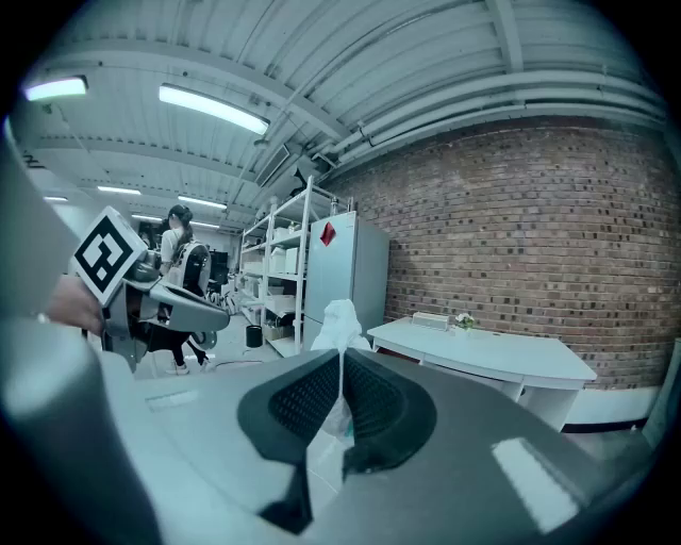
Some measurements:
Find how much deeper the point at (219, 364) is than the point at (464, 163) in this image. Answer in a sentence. Along the depth axis, the point at (219, 364) lies beyond the point at (464, 163) by 0.29 metres.
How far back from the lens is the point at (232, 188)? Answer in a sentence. In this image, the depth of the point at (232, 188) is roughly 3.10 metres.
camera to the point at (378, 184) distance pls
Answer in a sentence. Along the camera's viewing axis, the point at (378, 184) is 1.65 metres out.
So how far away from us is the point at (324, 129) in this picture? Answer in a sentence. The point at (324, 129) is at a depth of 1.45 metres.
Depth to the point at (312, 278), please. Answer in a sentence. Seen from the camera, the point at (312, 278) lies at a depth of 1.33 metres.
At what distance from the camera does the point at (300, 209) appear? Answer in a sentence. From where the picture was taken, the point at (300, 209) is about 1.85 metres away.
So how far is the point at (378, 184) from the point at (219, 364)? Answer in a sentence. The direct distance between the point at (378, 184) and the point at (219, 364) works out to 2.61 metres.
